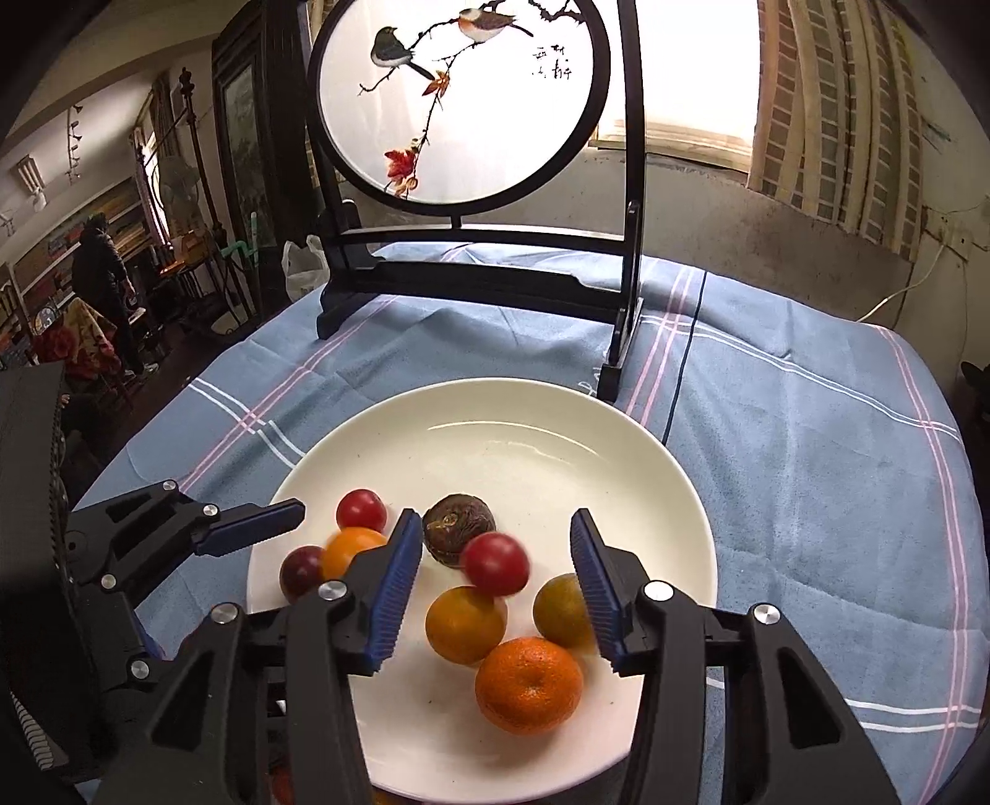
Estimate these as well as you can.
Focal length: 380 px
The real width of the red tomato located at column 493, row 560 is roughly 28mm.
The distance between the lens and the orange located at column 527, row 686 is 122mm.
